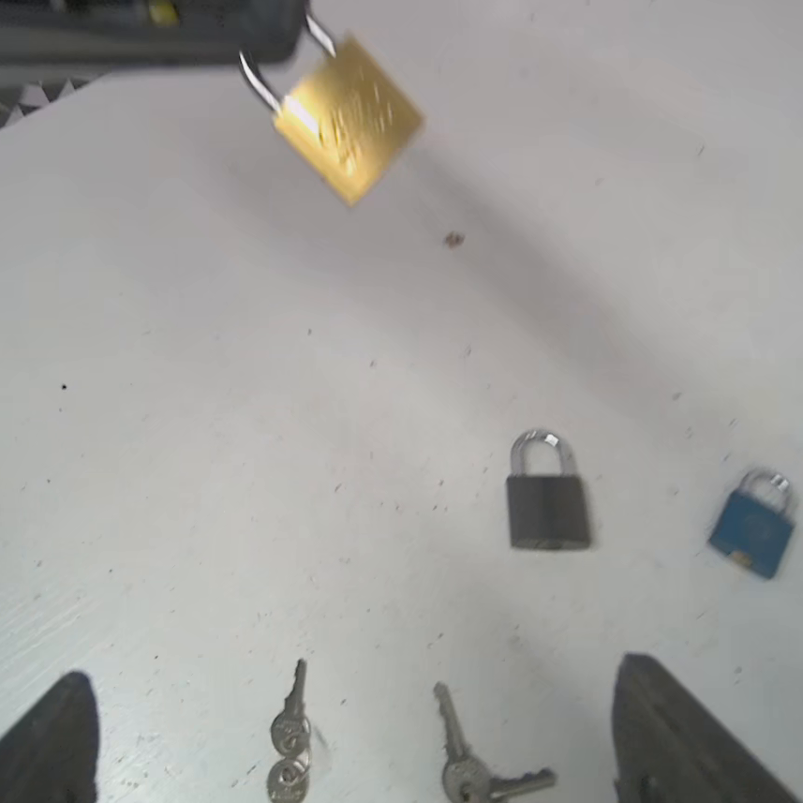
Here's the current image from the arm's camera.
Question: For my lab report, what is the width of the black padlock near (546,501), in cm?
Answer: 3.2 cm, roughly.

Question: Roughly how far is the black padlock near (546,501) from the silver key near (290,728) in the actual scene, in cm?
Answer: Roughly 13.4 cm.

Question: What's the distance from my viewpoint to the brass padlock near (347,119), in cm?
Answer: 13.2 cm from the camera.

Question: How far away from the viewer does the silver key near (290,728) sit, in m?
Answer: The depth is 0.240 m.

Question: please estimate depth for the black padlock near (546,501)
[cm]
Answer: I'd estimate 26.8 cm.

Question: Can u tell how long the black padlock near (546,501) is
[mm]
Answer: Around 55 mm long.

